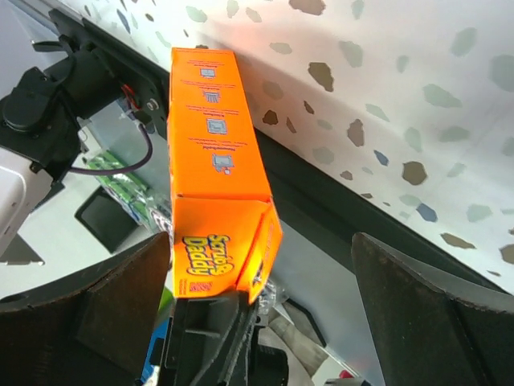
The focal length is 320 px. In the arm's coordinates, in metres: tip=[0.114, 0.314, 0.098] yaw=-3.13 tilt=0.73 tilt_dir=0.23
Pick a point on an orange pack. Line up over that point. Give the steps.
Orange pack: pixel (226, 219)
Where the gripper would land: (262, 234)
Error right in the image: about -0.014 m
Error up in the image: about 0.010 m
Image right, in the arm's axes = (cos(yaw), sin(yaw)) = (cos(-3.13), sin(-3.13)) = (-1.000, -0.012)
Image up, in the arm's axes = (-sin(yaw), cos(yaw)) = (0.012, -1.000)
Move = error right * image right + error up * image up = -0.014 * (-1.000, -0.012) + 0.010 * (0.012, -1.000) = (0.014, -0.010) m
New position = tip + move = (0.114, 0.314) + (0.014, -0.010) = (0.128, 0.304) m
Distance to move = sqrt(0.014^2 + (-0.010)^2) = 0.017 m
Lined up already (within 0.02 m)? 0.017 < 0.02, so yes
